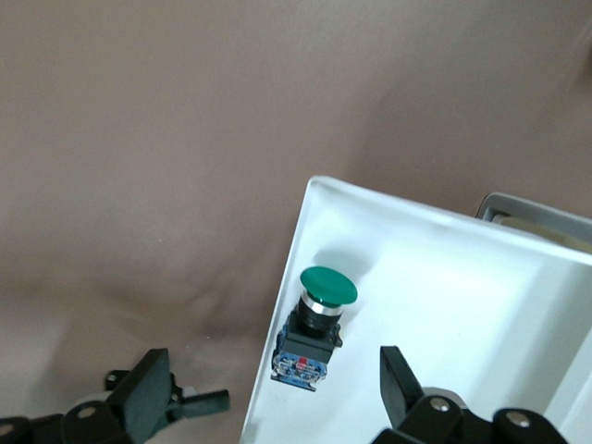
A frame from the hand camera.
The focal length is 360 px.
Tell me how far the end effector's fingertips are from the round green cap at column 326, row 284. In centimeters, please. Roughly is fine. Just the number.
8
